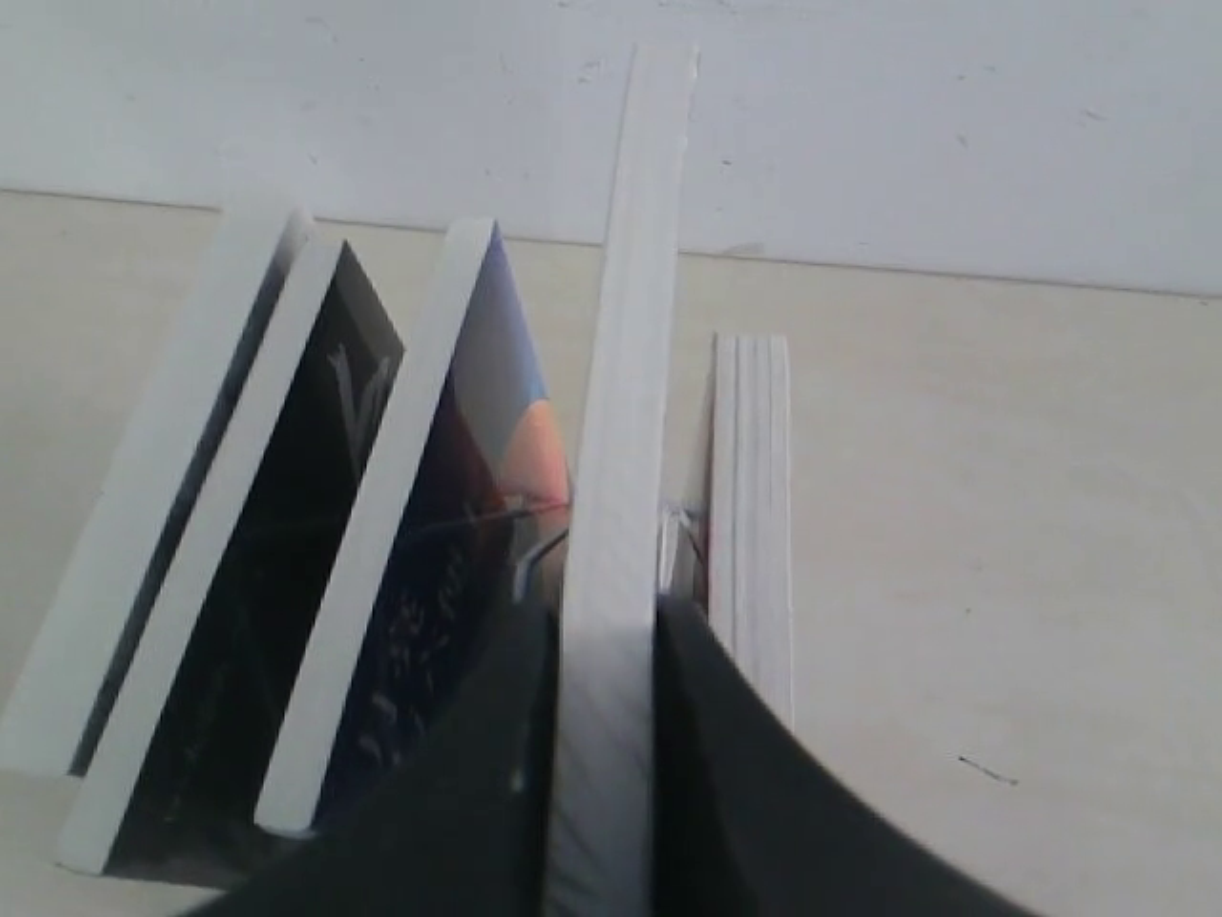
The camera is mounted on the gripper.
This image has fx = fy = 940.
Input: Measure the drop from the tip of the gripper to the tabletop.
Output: Approximately 0.273 m
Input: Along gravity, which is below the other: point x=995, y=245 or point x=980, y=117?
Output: Point x=995, y=245
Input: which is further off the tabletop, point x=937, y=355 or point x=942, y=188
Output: Point x=942, y=188
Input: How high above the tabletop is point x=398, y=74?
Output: Approximately 0.108 m
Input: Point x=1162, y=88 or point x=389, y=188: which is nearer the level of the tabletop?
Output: Point x=389, y=188
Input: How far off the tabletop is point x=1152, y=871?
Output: Approximately 0.000 m
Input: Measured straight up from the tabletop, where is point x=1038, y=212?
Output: Approximately 0.050 m
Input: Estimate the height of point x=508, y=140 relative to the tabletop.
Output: Approximately 0.072 m
